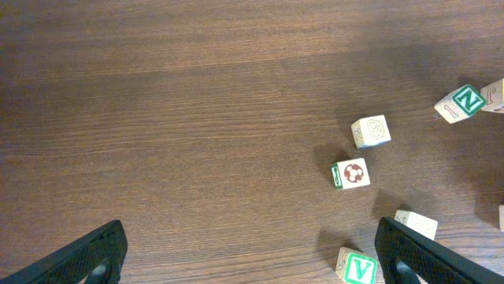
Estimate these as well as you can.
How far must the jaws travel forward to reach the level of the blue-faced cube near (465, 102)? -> 21.3 centimetres more.
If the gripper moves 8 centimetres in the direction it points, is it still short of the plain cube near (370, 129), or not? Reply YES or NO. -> YES
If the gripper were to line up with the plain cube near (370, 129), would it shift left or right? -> That's right.
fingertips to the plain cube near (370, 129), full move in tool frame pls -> Shift 13.4 centimetres to the right, 4.2 centimetres down and 19.6 centimetres forward.
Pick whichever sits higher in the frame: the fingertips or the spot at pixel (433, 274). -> The fingertips are higher in the frame.
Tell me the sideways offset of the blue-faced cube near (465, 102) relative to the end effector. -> Probably 24.5 centimetres to the right.
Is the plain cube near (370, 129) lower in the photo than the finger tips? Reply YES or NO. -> NO.
